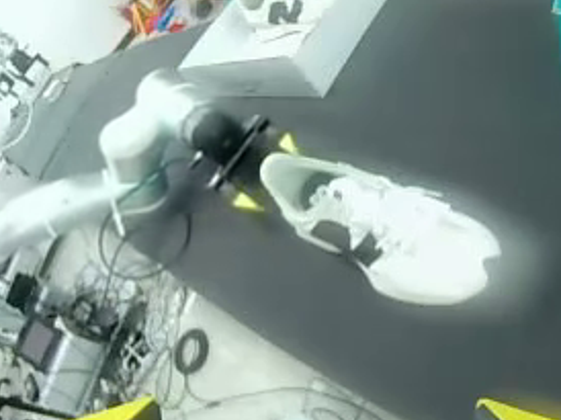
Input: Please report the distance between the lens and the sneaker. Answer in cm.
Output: 41.2cm.
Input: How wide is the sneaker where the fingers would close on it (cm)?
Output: 9.4cm.
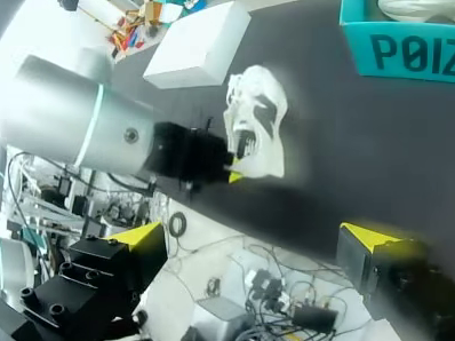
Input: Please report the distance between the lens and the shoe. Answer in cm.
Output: 46.8cm.
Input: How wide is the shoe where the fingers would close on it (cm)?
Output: 11.8cm.
